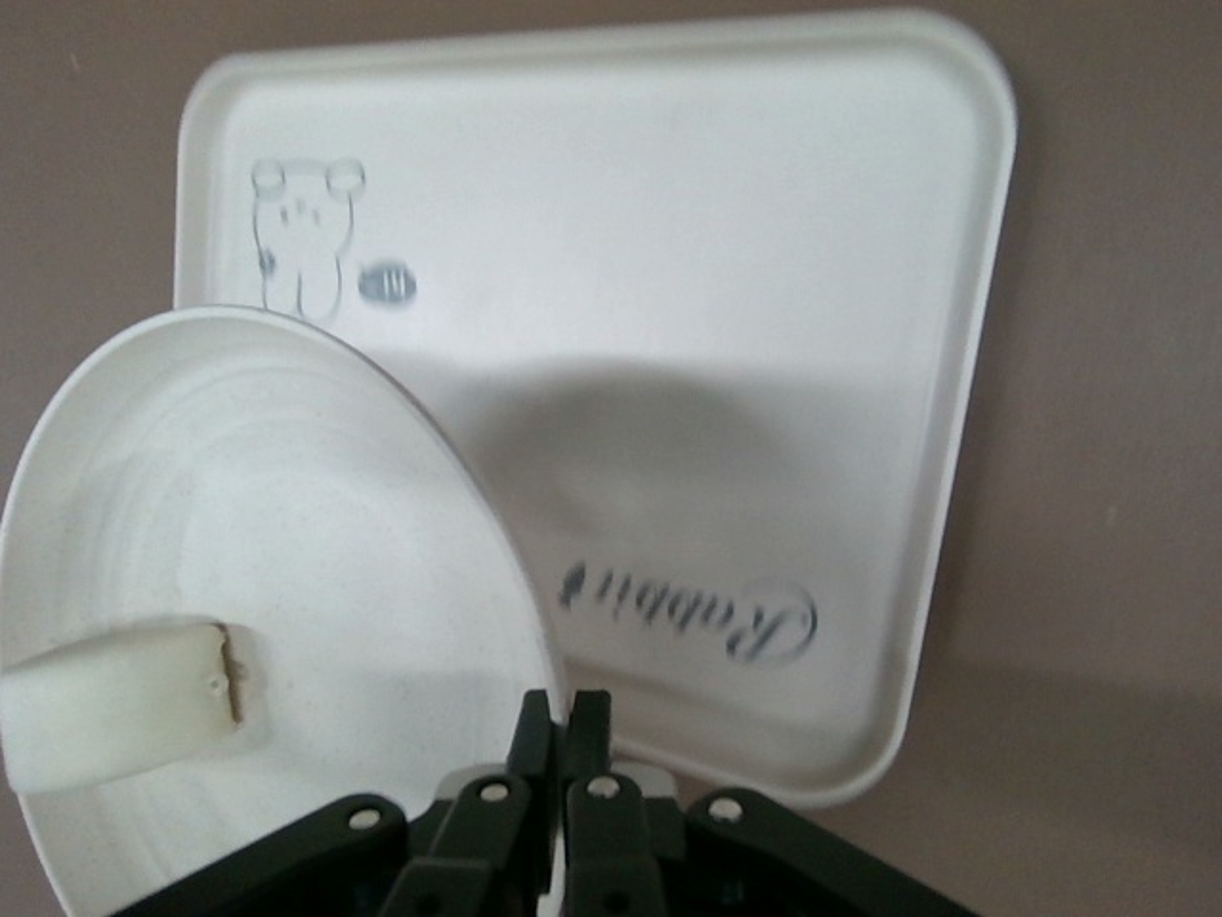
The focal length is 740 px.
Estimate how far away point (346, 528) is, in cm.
19.8
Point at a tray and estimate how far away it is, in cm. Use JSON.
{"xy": [726, 383], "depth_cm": 22.3}
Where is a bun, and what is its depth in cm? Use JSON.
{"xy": [115, 711], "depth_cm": 20.3}
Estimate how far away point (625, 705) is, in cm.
25.0
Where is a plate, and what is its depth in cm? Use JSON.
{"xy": [289, 572], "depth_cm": 20.9}
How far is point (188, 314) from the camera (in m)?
0.175
